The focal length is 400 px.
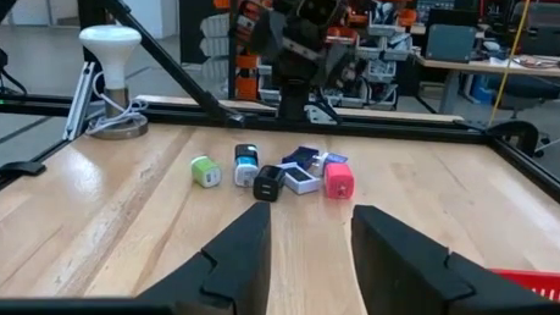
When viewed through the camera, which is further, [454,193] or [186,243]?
[454,193]

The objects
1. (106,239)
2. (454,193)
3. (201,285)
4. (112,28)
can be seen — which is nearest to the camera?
(201,285)

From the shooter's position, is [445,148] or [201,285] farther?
[445,148]

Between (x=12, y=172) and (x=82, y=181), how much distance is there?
9.5 centimetres

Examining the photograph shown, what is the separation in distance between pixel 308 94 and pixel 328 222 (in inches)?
12.96

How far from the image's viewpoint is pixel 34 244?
0.385 meters

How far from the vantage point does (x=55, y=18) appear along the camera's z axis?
15.884 feet

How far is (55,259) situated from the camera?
368 millimetres

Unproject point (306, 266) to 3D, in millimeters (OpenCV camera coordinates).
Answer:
(26, 105, 384)

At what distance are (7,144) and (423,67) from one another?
2733 millimetres

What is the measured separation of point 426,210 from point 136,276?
348mm

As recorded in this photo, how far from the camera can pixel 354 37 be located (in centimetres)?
222.9

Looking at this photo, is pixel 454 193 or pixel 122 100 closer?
pixel 454 193

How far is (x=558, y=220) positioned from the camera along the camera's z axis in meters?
0.499

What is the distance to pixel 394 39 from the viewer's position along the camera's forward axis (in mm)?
2222

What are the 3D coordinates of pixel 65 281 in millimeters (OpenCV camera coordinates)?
(-189, 109, 342)

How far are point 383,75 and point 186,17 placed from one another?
124.92 inches

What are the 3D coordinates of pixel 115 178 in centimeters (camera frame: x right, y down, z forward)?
(-22.1, 2.9, 52.5)

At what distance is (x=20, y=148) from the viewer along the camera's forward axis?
102.67 inches

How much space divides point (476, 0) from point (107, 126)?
4.809 metres

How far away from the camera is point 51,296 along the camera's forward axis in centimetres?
32.6

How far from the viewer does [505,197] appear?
550 mm

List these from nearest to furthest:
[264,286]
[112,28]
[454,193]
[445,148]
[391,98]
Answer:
[264,286]
[454,193]
[112,28]
[445,148]
[391,98]
